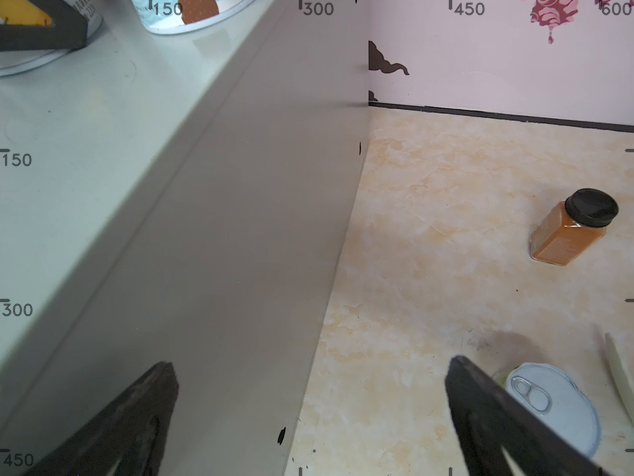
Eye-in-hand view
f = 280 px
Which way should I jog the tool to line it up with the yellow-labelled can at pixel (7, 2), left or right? left
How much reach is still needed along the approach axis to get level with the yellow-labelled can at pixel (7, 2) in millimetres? 104 millimetres
